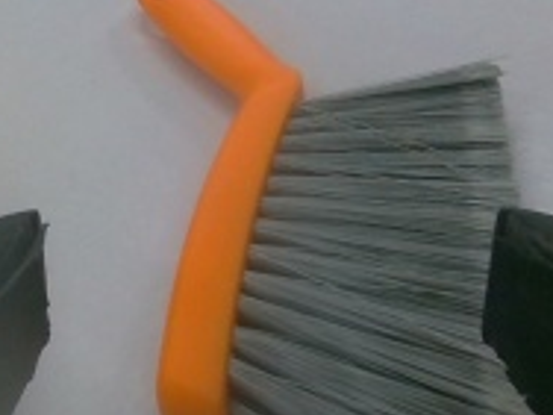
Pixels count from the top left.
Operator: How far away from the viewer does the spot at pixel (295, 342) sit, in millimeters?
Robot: 147 mm
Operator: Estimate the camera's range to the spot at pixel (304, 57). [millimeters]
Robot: 237 mm
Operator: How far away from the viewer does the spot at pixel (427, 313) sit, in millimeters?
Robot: 143 mm
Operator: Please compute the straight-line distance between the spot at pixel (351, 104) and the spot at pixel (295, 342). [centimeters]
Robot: 8.8 cm
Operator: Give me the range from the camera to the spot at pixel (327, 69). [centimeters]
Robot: 23.0 cm
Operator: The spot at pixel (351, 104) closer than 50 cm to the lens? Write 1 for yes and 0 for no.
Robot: 1
